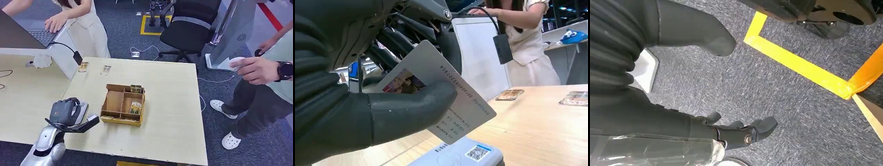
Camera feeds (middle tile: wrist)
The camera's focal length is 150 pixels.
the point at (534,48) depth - 734 millimetres.
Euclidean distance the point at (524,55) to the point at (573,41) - 1722 millimetres.
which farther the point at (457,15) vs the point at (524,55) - The point at (524,55).
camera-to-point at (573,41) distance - 1866 millimetres.
